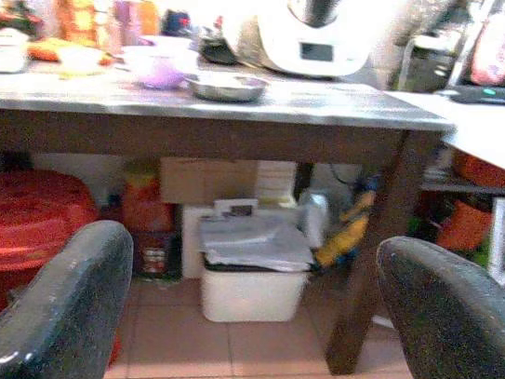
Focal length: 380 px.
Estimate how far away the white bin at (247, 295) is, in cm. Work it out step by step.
True size ≈ 30.1 cm
Edges: (202, 294), (301, 298)
Apparent size = √((301 - 202)² + (298 - 294)²) = 99 px
Depth = focal length · true size / apparent size = 380 · 30.1 / 99 = 115.5 cm
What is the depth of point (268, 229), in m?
1.160
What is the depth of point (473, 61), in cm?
90.6
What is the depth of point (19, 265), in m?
0.772
